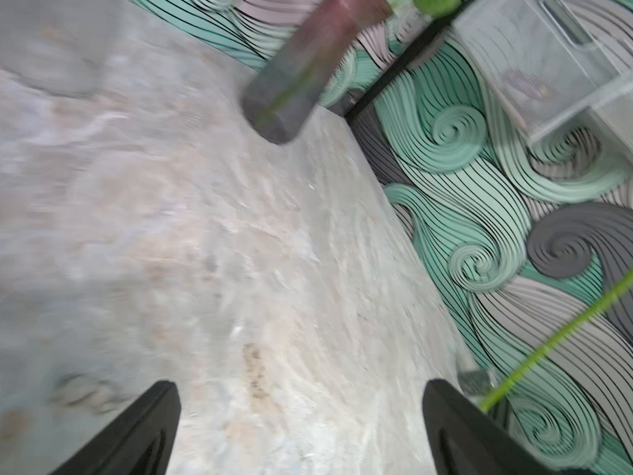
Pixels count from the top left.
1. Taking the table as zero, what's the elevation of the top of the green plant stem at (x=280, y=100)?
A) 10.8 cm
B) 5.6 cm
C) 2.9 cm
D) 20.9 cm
A) 10.8 cm
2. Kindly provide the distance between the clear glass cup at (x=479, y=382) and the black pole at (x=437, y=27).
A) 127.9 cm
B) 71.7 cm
B) 71.7 cm
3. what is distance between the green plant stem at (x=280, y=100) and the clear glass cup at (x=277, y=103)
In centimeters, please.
0.5 cm
